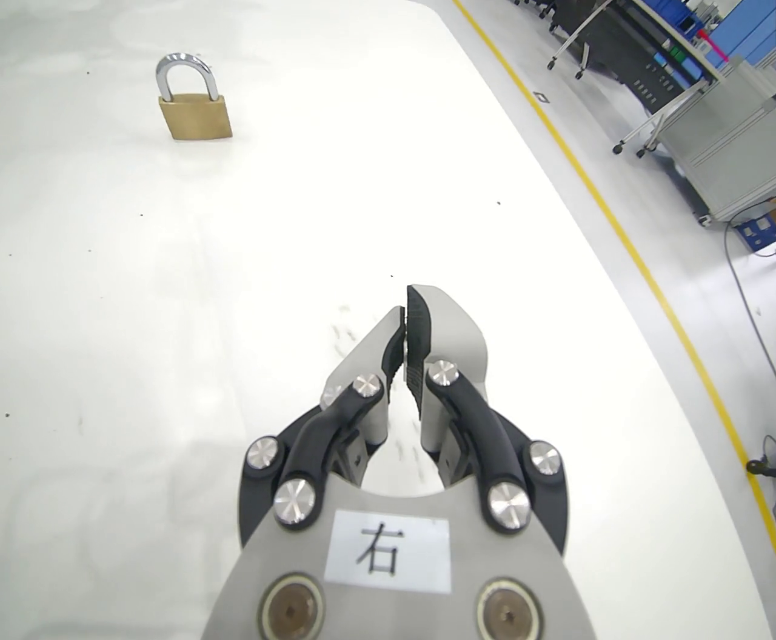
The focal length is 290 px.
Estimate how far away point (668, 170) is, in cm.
237.7
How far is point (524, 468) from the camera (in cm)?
6.6
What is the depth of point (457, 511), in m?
0.06
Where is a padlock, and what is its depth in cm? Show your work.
Pixel: (195, 108)
Opposite edges: (180, 53), (200, 140)
Size in the image = √((200 − 180)² + (140 − 53)²) = 89 px
True size ≈ 6.1 cm
Depth = focal length × true size ÷ size in the image = 290 × 6.1 ÷ 89 = 19.9 cm
